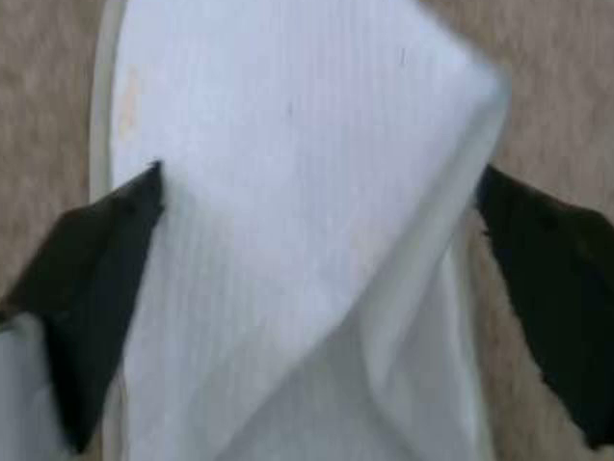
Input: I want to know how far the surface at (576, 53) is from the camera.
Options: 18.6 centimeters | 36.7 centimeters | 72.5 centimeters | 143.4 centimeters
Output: 18.6 centimeters
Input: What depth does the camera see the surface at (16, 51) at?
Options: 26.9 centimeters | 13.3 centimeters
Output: 13.3 centimeters
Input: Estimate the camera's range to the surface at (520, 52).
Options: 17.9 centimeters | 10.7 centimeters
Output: 17.9 centimeters
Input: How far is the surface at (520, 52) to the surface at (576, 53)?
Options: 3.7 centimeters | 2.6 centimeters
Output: 2.6 centimeters
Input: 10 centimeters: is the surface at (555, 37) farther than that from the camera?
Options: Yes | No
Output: Yes
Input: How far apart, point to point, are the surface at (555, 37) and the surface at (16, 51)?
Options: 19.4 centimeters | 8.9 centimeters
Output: 19.4 centimeters
